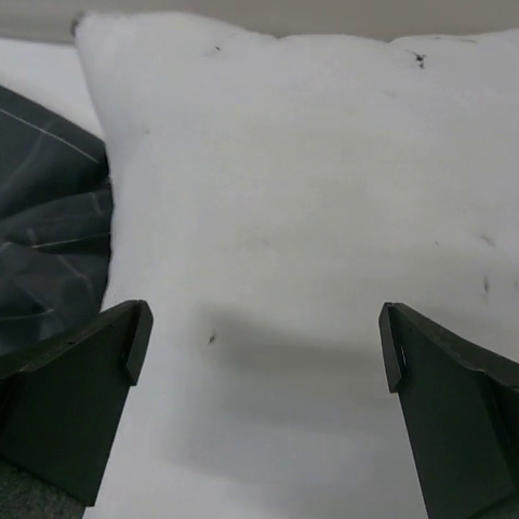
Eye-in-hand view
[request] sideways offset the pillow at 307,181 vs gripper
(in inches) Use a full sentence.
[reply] The side offset from the fingertips to the pillow at 307,181 works out to 0.8 in to the right.
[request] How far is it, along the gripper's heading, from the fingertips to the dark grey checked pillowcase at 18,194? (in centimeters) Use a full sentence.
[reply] Along the gripper's pointing direction, the dark grey checked pillowcase at 18,194 lies ahead of the fingertips by 17.6 cm.
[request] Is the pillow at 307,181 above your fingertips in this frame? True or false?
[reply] True.
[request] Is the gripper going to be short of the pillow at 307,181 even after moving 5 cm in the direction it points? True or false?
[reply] true
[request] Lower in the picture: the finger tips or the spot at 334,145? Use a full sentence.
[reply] In the picture, the finger tips appear lower than the spot at 334,145.
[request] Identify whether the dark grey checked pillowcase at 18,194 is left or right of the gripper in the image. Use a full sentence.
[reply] Relative to the gripper, the dark grey checked pillowcase at 18,194 is on the left.
